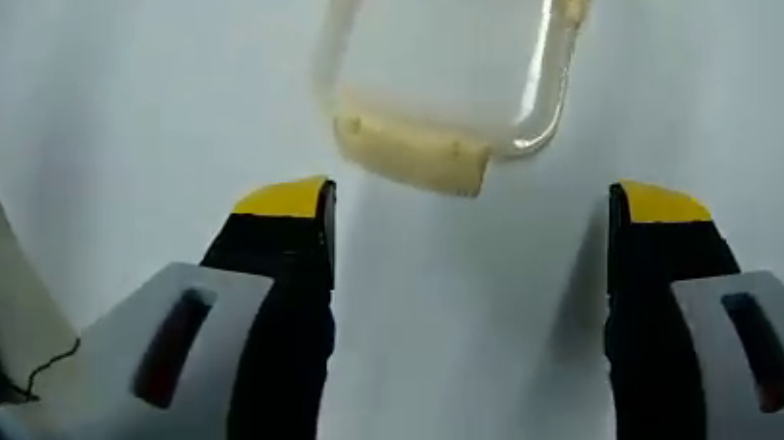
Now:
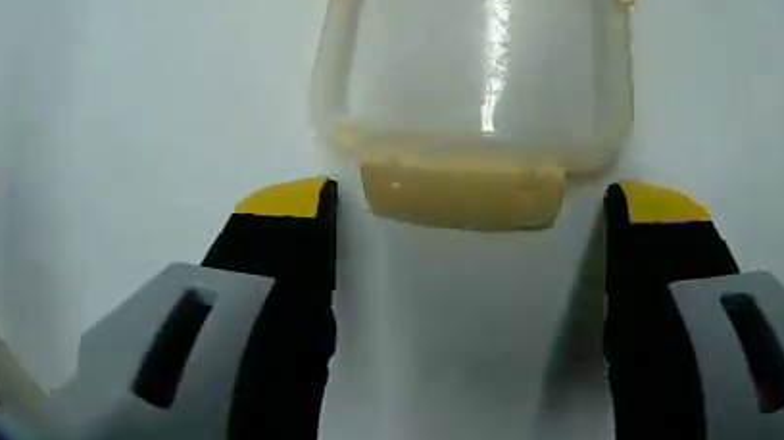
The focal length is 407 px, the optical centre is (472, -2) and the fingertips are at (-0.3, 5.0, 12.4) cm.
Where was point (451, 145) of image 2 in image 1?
[408, 116]
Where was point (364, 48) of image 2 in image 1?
[355, 35]
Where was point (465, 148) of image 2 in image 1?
[419, 120]
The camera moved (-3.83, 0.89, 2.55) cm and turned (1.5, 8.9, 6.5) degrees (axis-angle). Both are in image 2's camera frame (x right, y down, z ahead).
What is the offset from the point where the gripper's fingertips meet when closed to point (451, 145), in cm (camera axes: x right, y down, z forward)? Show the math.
Same point in image 1: (408, 116)
Lens distortion: small
With the camera's turn undone = (408, 116) rotated by (-1.5, -8.9, -6.5) degrees = (356, 143)
Parallax in x = 356 - 451 = -95 px
Pixels from centre = 356 - 472 = -116 px
Depth = (focal length * move right - pixels from centre * move ahead) / parallax = (407 * (-3.83) - (-116) * 2.55) / (-95) = (-1558.81 - (-295.8)) / (-95) = -1263.01 / (-95) = 13.3 cm
Right of the camera: about -0.7 cm
Down from the camera: about 5.1 cm
Offset = (right, down, depth) - fingertips = (-0.7, 5.1, 13.3) - (-0.3, 5.0, 12.4) = (-0.4, 0.1, 0.9) cm
Between the fingers? maybe
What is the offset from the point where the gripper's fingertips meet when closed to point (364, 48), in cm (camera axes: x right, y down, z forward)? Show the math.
Same point in image 1: (355, 35)
Lens distortion: small
With the camera's turn undone = (355, 35) rotated by (-1.5, -8.9, -6.5) degrees = (288, 66)
Parallax in x = 288 - 364 = -76 px
Pixels from centre = 288 - 472 = -184 px
Depth = (focal length * move right - pixels from centre * move ahead) / parallax = (407 * (-3.83) - (-184) * 2.55) / (-76) = (-1558.81 - (-469.2)) / (-76) = -1089.61 / (-76) = 14.3 cm
Right of the camera = (x - centre x) * depth / focal length = (364 - 472) * 14.3 / 407 = -3.8 cm
Down from the camera = (y - centre y) * depth / focal length = (48 - (-2)) * 14.3 / 407 = 1.8 cm
Offset = (right, down, depth) - fingertips = (-3.8, 1.8, 14.3) - (-0.3, 5.0, 12.4) = (-3.5, -3.2, 1.9) cm
Between the fingers? no
